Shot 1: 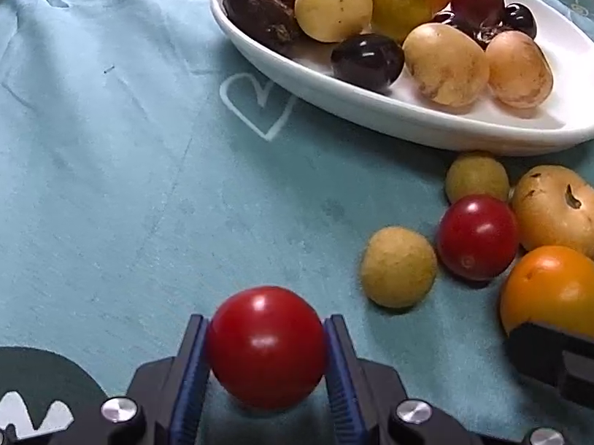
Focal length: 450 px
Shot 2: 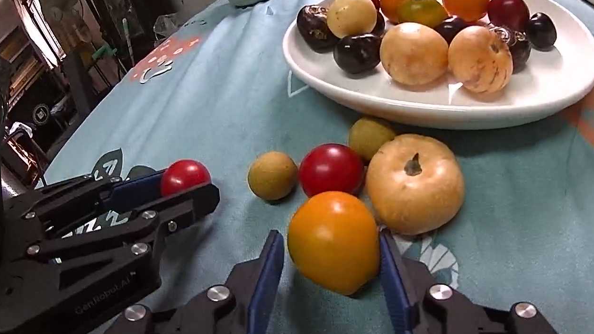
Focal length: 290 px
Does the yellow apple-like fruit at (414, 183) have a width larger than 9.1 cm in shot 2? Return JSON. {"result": false}
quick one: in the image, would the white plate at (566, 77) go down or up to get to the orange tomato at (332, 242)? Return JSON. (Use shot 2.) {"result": "down"}
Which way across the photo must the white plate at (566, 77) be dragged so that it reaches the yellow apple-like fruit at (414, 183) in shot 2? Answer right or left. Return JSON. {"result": "left"}
